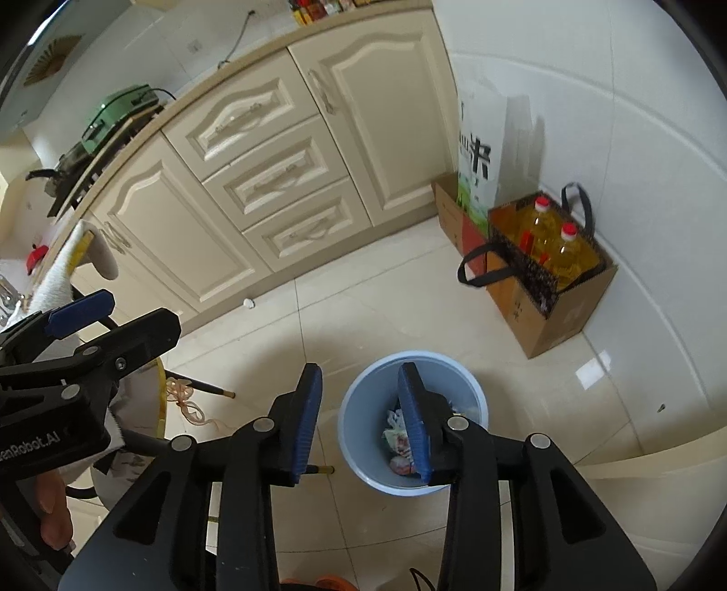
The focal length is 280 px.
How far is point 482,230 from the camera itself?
635 mm

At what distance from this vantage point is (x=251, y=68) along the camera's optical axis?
18.81 inches

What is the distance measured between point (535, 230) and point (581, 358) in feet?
1.159

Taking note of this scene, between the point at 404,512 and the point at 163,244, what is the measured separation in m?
1.058

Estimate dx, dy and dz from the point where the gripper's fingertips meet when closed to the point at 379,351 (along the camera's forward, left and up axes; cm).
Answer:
(65.0, -6.4, -10.9)

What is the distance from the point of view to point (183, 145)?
57.3cm

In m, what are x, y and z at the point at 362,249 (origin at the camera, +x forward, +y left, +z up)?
(1.033, -0.024, 0.184)

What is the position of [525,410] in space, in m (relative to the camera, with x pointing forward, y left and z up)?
(0.540, -0.403, -0.263)

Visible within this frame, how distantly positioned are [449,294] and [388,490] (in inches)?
23.30

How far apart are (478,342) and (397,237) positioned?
50.3cm

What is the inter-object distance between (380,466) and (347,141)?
0.801 meters

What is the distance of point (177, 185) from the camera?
65.3 centimetres

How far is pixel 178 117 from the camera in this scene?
0.507m

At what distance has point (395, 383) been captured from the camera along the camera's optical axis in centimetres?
52.2

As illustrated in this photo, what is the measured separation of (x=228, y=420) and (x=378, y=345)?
565 mm

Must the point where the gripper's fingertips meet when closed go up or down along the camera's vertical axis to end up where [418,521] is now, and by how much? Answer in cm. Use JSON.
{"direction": "down", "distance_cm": 46.8}

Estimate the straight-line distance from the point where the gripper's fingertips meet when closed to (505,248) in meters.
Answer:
0.473

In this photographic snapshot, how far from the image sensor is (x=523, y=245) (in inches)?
22.47

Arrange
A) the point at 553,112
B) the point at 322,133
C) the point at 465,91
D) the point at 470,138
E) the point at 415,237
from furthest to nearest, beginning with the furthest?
the point at 415,237 → the point at 322,133 → the point at 470,138 → the point at 465,91 → the point at 553,112

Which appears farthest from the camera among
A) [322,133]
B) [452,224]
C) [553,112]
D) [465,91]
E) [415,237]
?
[415,237]

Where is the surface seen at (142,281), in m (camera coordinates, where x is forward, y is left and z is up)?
(0.852, 0.822, 0.070)

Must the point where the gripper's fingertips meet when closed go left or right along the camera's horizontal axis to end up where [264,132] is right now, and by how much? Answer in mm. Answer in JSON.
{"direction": "left", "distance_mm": 246}

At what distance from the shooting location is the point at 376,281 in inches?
36.49

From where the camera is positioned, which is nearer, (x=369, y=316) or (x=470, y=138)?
(x=470, y=138)

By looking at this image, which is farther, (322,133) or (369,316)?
(369,316)

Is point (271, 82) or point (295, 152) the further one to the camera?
point (295, 152)

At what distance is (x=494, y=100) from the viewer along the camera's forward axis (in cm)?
37.6
